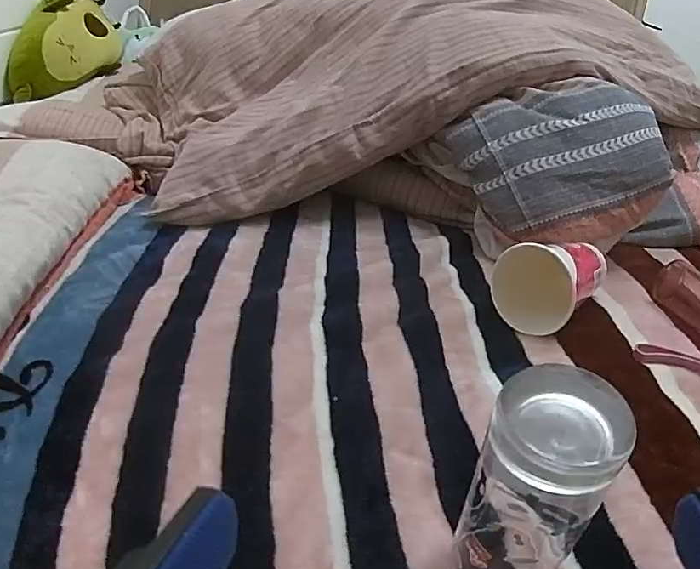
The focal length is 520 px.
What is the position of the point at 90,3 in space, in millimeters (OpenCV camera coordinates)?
(-660, -681, 1022)

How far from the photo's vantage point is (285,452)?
317 millimetres

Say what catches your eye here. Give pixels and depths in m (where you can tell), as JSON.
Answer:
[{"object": "heaped duvet", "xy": [373, 87], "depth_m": 0.614}, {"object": "pink paper cup", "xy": [548, 284], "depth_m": 0.419}, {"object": "striped blanket", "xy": [288, 444], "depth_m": 0.324}, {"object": "clear glass cup", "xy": [535, 486]}]

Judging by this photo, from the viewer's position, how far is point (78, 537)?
0.805ft

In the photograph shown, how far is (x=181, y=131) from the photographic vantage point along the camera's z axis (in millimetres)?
708

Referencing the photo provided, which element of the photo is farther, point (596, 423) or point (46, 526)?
point (46, 526)

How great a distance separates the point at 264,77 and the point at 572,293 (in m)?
0.550

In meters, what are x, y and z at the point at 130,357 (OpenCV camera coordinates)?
(-0.175, 0.052, 0.384)

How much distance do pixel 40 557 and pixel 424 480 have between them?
0.244 meters

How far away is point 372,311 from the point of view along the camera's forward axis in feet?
1.514

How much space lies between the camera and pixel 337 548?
259 mm

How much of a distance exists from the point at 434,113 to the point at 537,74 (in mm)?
139

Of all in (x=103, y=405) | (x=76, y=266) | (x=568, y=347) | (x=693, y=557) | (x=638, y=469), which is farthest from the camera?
(x=76, y=266)

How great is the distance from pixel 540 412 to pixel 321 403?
20.0cm

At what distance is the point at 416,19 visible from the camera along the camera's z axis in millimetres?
643

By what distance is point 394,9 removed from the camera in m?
0.663

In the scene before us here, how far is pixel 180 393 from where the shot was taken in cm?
35.4

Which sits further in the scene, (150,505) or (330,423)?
(330,423)
